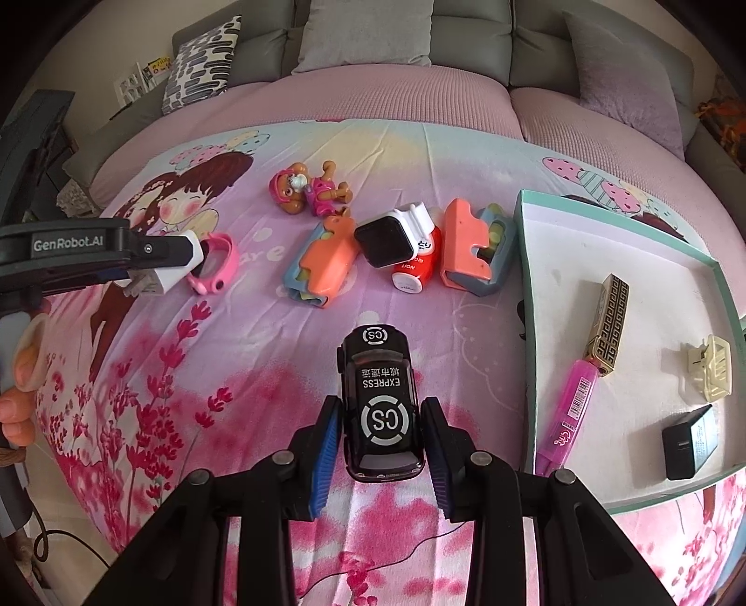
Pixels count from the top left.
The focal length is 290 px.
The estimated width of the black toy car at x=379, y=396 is 2.8 cm.
